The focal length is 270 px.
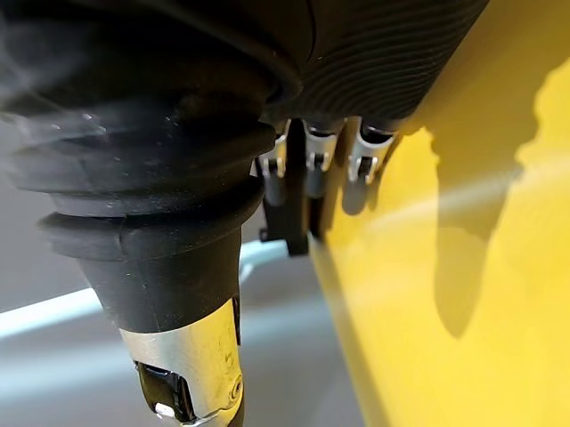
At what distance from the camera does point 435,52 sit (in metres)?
0.073

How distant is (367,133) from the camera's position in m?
0.130

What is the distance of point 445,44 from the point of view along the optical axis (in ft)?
0.230

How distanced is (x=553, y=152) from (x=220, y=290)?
11.6 cm

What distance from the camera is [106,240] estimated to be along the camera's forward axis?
0.060m

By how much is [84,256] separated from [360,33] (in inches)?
3.30

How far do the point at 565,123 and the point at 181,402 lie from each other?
0.514 feet

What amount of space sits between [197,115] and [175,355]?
76mm

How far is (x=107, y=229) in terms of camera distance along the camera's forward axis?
0.197 ft

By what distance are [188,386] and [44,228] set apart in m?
0.070

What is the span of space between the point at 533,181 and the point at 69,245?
14.4 centimetres

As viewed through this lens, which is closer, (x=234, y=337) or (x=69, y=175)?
(x=69, y=175)

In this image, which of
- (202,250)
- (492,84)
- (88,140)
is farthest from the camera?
(492,84)

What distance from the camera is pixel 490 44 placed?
0.316 feet

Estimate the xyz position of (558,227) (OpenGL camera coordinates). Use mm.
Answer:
(94, -1, -90)

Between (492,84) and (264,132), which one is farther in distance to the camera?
(492,84)

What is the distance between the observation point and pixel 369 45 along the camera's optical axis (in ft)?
0.223

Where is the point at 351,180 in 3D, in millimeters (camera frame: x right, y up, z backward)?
(47, 29, -175)

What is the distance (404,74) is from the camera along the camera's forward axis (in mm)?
80

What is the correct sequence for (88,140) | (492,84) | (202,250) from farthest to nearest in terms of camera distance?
1. (492,84)
2. (202,250)
3. (88,140)

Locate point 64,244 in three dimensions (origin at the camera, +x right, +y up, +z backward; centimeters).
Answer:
(-4.9, -0.5, -6.1)

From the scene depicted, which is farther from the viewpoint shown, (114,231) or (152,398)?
(152,398)

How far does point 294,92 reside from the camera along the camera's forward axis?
0.068m
